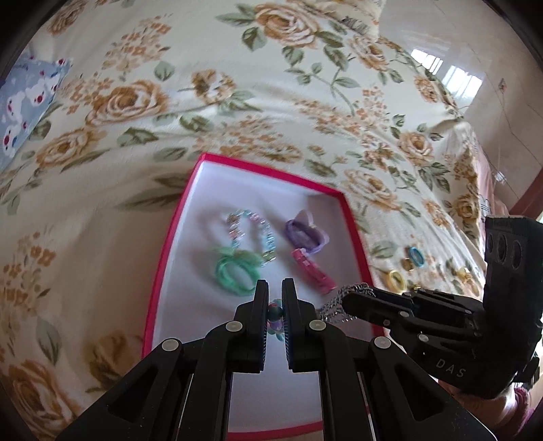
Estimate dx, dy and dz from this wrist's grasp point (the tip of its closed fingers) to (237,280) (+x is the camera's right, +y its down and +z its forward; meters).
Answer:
(-0.034, 0.009, 0.055)

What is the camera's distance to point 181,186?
230mm

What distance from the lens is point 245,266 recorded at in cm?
18.7

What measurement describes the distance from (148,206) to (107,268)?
83mm

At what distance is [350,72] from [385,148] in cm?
25.8

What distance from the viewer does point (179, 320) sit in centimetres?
14.9

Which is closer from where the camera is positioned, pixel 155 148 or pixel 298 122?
pixel 155 148

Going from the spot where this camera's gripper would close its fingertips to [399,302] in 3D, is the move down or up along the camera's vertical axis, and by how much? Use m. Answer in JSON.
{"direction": "down", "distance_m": 0.020}

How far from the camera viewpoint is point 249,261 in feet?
0.614

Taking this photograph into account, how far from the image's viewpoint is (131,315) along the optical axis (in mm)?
134

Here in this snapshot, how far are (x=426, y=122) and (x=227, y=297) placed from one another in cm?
84.5

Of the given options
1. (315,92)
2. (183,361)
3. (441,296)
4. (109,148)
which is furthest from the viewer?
(315,92)

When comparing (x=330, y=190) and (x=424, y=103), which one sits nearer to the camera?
(x=330, y=190)

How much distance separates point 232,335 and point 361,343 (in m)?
0.052

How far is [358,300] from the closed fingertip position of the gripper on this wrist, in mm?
65

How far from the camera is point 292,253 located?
22.3 cm

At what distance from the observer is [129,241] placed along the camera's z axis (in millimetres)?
171

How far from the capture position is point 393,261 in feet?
0.949

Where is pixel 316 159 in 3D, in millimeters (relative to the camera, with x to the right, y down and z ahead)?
(79, -138, 378)

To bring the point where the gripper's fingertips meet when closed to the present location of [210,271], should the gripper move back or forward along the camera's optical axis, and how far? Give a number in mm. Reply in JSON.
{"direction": "forward", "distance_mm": 55}

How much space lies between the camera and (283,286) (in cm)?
11.3

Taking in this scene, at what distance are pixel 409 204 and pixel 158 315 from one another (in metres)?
0.515

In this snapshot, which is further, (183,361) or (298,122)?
(298,122)

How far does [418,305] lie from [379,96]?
61.2 cm

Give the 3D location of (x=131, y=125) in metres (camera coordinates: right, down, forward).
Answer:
(-0.261, -0.195, 0.278)

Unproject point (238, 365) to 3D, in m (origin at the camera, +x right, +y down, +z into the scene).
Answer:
(-0.014, 0.050, 0.067)

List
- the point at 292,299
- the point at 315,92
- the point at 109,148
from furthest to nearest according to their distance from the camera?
the point at 315,92 > the point at 109,148 > the point at 292,299
